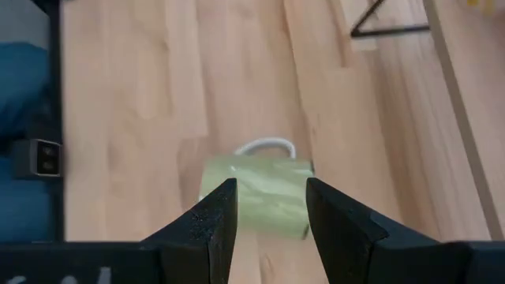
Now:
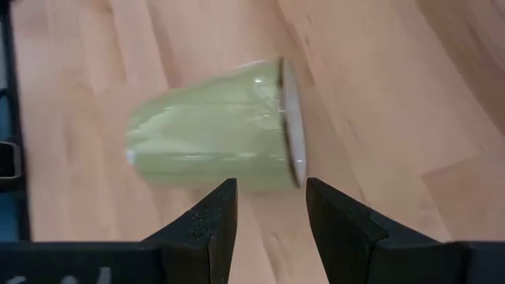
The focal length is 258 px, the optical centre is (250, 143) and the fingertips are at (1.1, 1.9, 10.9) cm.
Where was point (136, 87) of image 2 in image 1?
[180, 123]
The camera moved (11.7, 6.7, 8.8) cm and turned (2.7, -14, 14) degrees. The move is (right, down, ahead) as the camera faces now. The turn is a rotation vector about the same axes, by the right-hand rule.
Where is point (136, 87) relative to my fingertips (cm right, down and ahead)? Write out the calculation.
Same point in image 1: (180, 123)
Lens distortion: small
With the camera's turn undone = (180, 123) rotated by (-2.7, 14, -14) degrees = (243, 145)
Shift in x = 243 - 136 = 107 px
Pixels from centre = 243 - 250 = -7 px
Depth = (focal length · move right - pixels from centre · move ahead) / shift = (258 · 11.7 - (-7) · 8.8) / 107 = (3018.6 - (-61.6)) / 107 = 3080.2 / 107 = 28.8 cm
Right of the camera = (x - centre x) · depth / focal length = (136 - 250) · 28.8 / 258 = -12.7 cm
Down from the camera = (y - centre y) · depth / focal length = (87 - 143) · 28.8 / 258 = -6.3 cm
From the fingertips = (right, down, depth) - fingertips = (-12.7, -6.3, 28.8) - (1.1, 1.9, 10.9) = (-13.8, -8.2, 17.9) cm
Between the fingers? no
